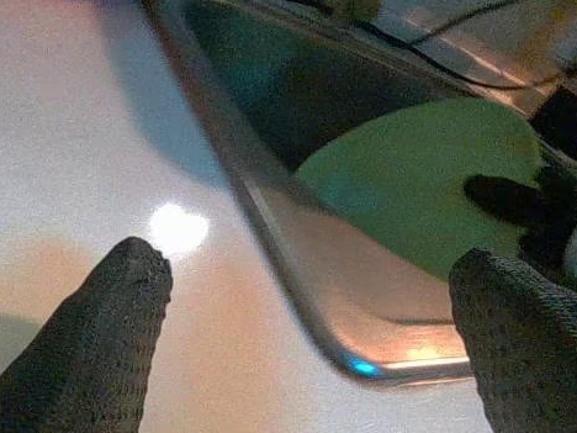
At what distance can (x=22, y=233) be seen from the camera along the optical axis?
135mm

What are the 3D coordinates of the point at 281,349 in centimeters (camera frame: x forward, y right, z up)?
(15.3, -0.2, -4.1)

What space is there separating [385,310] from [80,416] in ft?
0.477

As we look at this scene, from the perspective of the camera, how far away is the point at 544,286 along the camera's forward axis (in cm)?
8.2

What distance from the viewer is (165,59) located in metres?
0.267

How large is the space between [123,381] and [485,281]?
64 mm

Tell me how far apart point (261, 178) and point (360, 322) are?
0.254ft

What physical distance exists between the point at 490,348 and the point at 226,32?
42.1cm

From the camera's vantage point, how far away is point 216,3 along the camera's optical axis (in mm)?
425

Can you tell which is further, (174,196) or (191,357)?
(174,196)

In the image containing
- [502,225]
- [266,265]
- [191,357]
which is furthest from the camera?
[502,225]

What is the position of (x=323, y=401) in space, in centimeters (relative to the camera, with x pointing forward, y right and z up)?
(14.8, 1.1, -5.6)

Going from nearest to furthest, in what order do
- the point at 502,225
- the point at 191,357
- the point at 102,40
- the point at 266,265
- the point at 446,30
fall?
the point at 191,357, the point at 266,265, the point at 102,40, the point at 502,225, the point at 446,30

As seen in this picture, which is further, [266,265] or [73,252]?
[266,265]

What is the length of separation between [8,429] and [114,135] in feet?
0.500

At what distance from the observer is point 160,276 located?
92 millimetres

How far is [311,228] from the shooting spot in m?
0.209

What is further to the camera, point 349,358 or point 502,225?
point 502,225

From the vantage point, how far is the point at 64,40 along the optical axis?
0.227m

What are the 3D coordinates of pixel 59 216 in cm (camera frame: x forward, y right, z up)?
(14.7, -6.9, 0.0)

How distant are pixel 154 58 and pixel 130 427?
222 millimetres

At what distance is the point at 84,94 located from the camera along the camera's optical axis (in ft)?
0.664

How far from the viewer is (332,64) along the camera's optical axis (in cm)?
53.1
